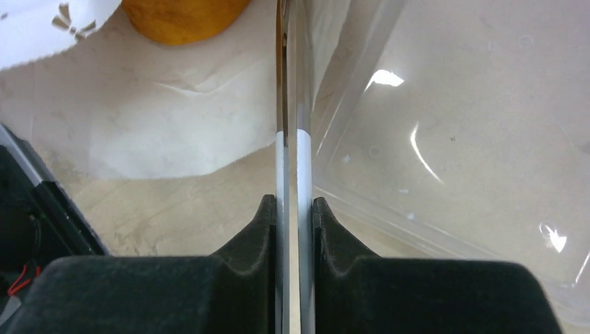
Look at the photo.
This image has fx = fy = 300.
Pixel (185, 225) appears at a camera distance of 277 mm.
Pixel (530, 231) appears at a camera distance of 233 mm.
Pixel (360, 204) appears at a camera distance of 255 mm.
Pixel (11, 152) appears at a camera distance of 309 mm.
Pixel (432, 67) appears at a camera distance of 254 mm.
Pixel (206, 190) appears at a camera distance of 276 mm.
